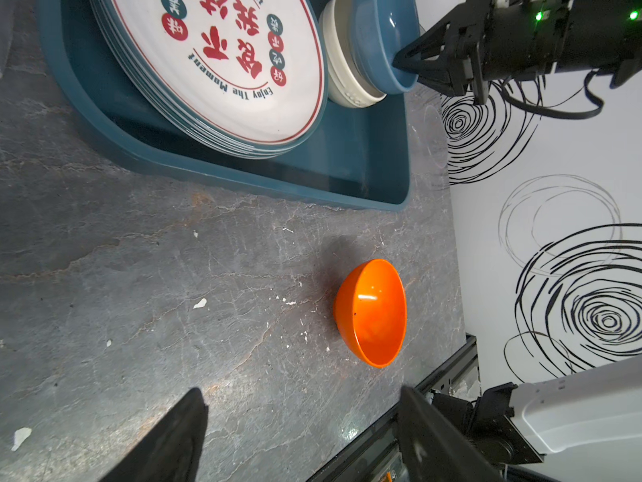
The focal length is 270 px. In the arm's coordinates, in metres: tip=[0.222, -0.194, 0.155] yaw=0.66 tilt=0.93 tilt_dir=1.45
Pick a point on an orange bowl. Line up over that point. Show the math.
Orange bowl: at (371, 305)
Spot straight below the gripper: (163, 340)
Offset right in the image ≈ 0.241 m
Offset up in the image ≈ 0.014 m
Image right, in the arm's axes = (cos(yaw), sin(yaw)) = (cos(0.66), sin(0.66)) = (0.790, 0.613)
Image up, in the arm's axes = (-sin(yaw), cos(yaw)) = (-0.613, 0.790)
Move = offset right × image right + offset up × image up = 0.241 × (0.790, 0.613) + 0.014 × (-0.613, 0.790) = (0.182, 0.159) m
New position = tip + move = (0.222, -0.194) + (0.182, 0.159) = (0.404, -0.035) m
Length of the move = √(0.182² + 0.159²) = 0.242 m
Lined up already (within 0.02 m)? 0.242 ≥ 0.02, so no
